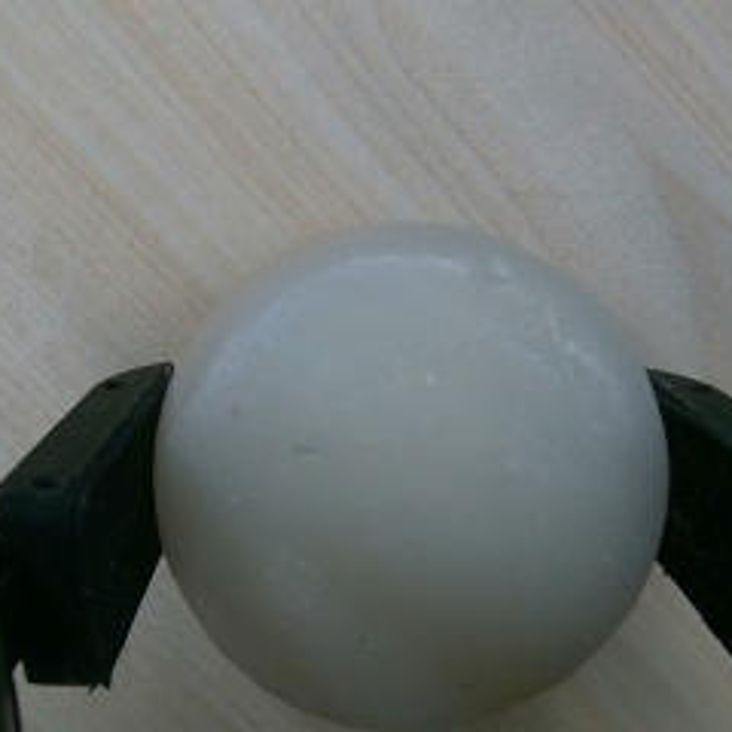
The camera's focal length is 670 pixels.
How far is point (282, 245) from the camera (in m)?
0.112
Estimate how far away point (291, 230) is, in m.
0.112
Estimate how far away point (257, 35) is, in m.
0.108
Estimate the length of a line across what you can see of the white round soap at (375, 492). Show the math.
True size ~ 6.1 cm
Opposite edges: (185, 588), (635, 363)
Apparent size = sqrt((635 - 185)**2 + (588 - 363)**2) = 503 px
